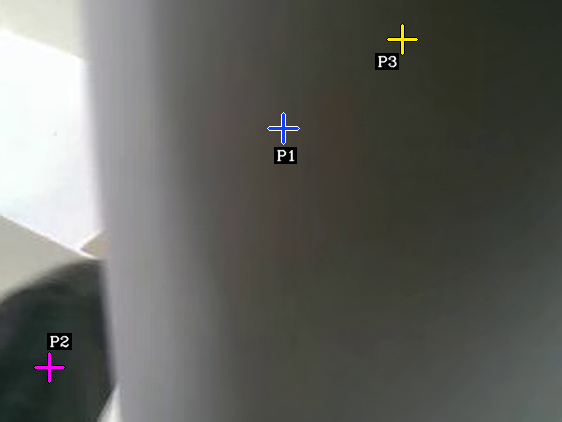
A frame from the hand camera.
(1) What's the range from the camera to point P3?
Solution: ~4 cm
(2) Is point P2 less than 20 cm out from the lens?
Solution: yes
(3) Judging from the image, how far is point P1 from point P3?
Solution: ~1 cm
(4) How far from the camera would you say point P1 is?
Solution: ~5 cm
